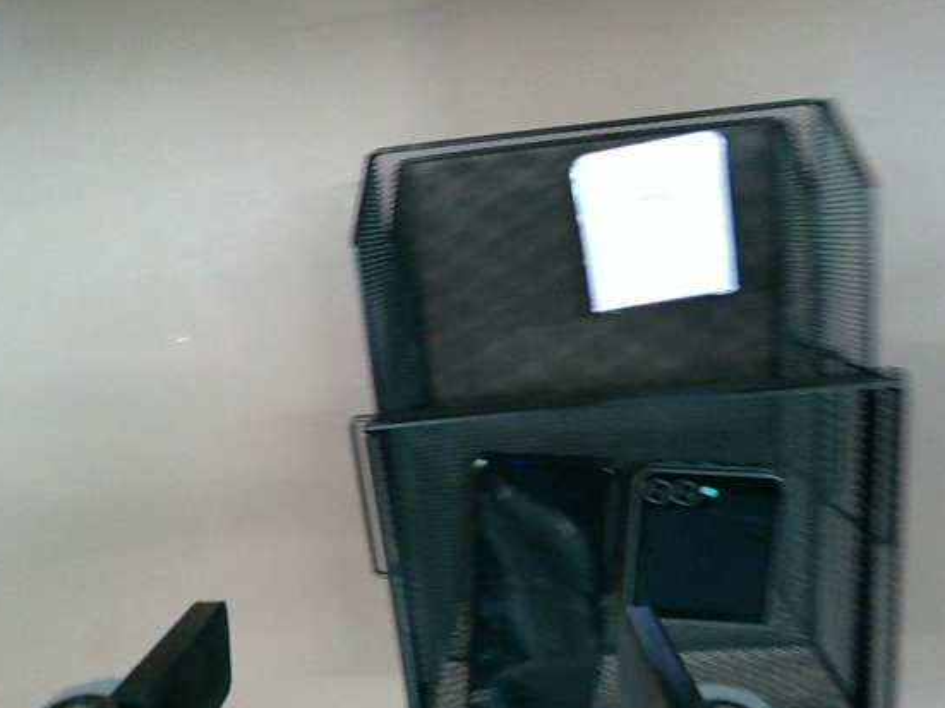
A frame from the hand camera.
[request] The phone at x=704, y=520: how wide?
A: 115mm B: 193mm C: 69mm D: 41mm
[reply] C
